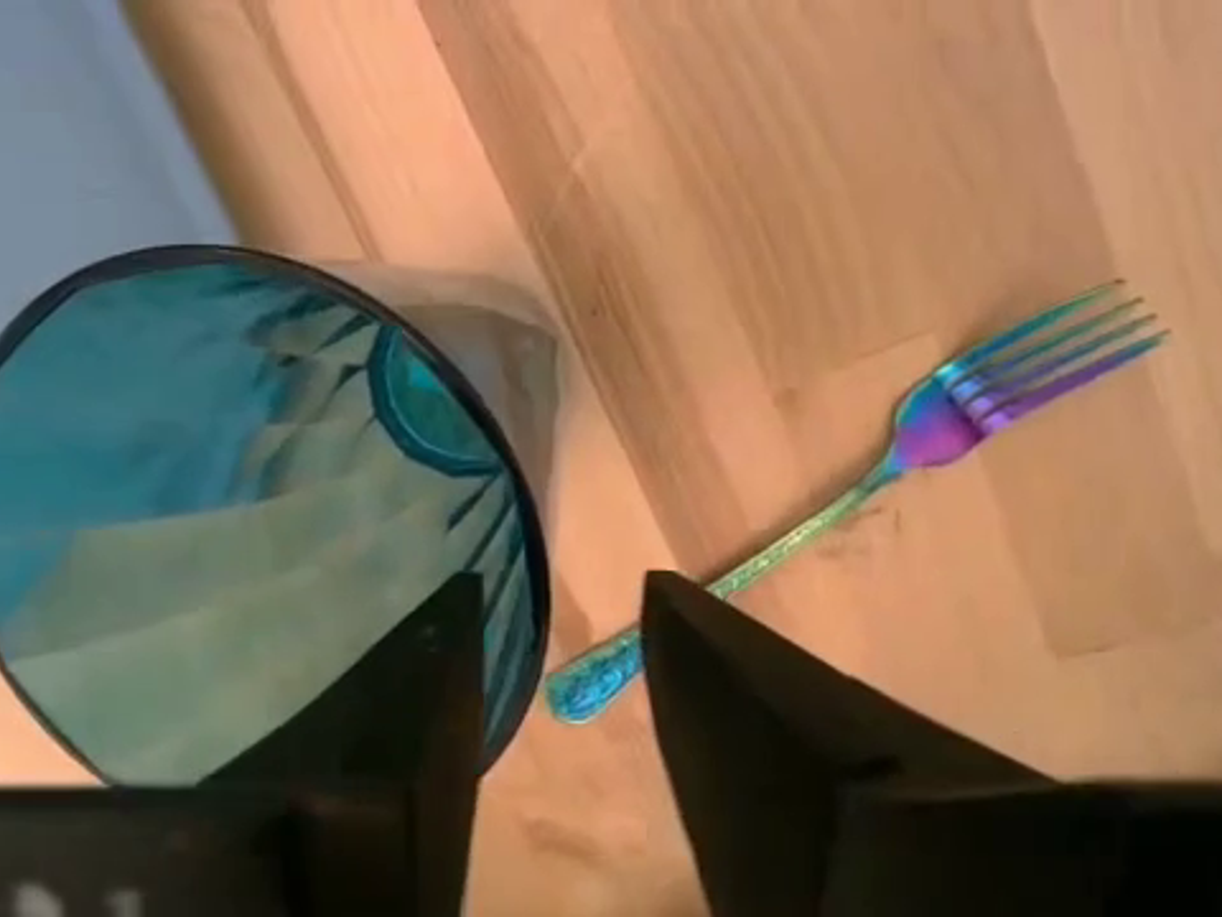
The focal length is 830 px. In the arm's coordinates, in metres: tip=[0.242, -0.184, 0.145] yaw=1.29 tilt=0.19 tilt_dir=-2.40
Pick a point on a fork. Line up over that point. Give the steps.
Fork: at (1085, 334)
Going straight down, the gripper lands at: (604, 407)
Gap right in the image ≈ 0.131 m
Gap up in the image ≈ 0.025 m
Image right, in the arm's axes = (cos(yaw), sin(yaw)) = (cos(1.29), sin(1.29)) = (0.277, 0.961)
Image up, in the arm's axes = (-sin(yaw), cos(yaw)) = (-0.961, 0.277)
Move = gap right × image right + gap up × image up = 0.131 × (0.277, 0.961) + 0.025 × (-0.961, 0.277) = (0.012, 0.133) m
New position = tip + move = (0.242, -0.184) + (0.012, 0.133) = (0.254, -0.051) m
Length of the move = √(0.012² + 0.133²) = 0.134 m
Lined up already (within 0.02 m)? 0.134 ≥ 0.02, so no
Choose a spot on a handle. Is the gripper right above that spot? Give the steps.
Handle: at (594, 676)
Going straight down, the gripper lands at: (604, 407)
Gap right in the image ≈ 0.000 m
Gap up in the image ≈ -0.093 m
Image right, in the arm's axes = (cos(yaw), sin(yaw)) = (cos(1.29), sin(1.29)) = (0.277, 0.961)
Image up, in the arm's axes = (-sin(yaw), cos(yaw)) = (-0.961, 0.277)
Move = gap right × image right + gap up × image up = 0.000 × (0.277, 0.961) + (-0.093) × (-0.961, 0.277) = (0.089, -0.026) m
New position = tip + move = (0.242, -0.184) + (0.089, -0.026) = (0.331, -0.210) m
Length of the move = √(0.089² + (-0.026)²) = 0.093 m
Lined up (within 0.02 m)? 0.093 ≥ 0.02, so no
